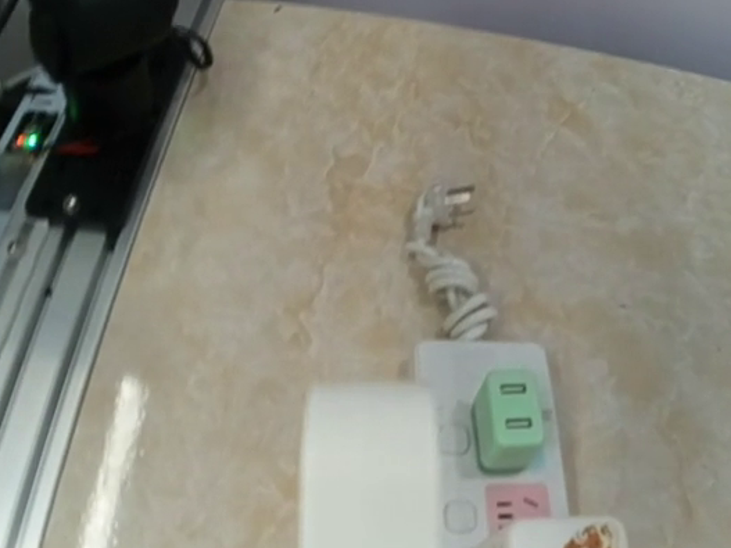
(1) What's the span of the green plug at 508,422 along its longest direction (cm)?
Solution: 5.0 centimetres.
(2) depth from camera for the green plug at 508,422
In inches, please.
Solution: 12.9 inches.
